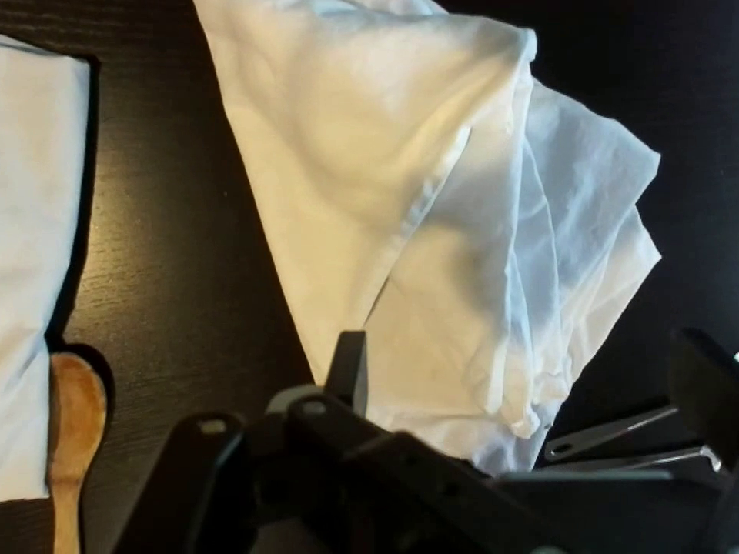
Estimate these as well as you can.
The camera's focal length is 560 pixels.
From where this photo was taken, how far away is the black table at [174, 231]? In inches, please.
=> ~14.1 inches
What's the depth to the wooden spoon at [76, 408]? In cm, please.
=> ~36.5 centimetres
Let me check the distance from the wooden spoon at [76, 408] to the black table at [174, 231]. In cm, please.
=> ~12.5 centimetres
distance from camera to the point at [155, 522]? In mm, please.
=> ~87 millimetres
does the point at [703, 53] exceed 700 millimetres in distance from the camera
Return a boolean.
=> false
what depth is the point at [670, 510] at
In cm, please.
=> ~8.4 centimetres
